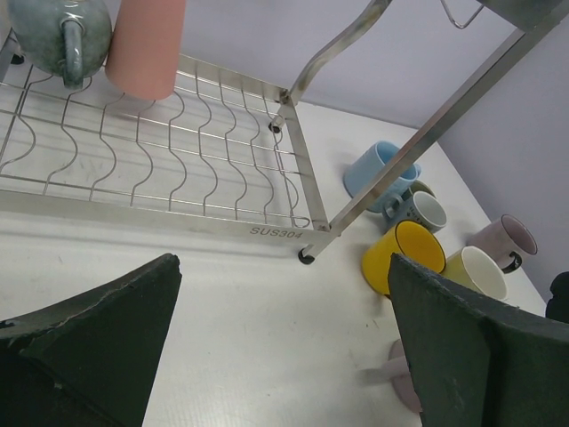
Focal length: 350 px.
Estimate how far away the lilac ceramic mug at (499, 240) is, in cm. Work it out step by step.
Physical span ≈ 9.1 cm
Opposite edges: (488, 225), (519, 266)
Span in pixels = √((519 - 488)² + (266 - 225)²) = 51 px
Depth = focal length × physical span / span in pixels = 350 × 9.1 / 51 = 62.5 cm
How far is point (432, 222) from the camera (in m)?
0.524
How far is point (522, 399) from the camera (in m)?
0.066
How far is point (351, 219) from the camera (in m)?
0.418
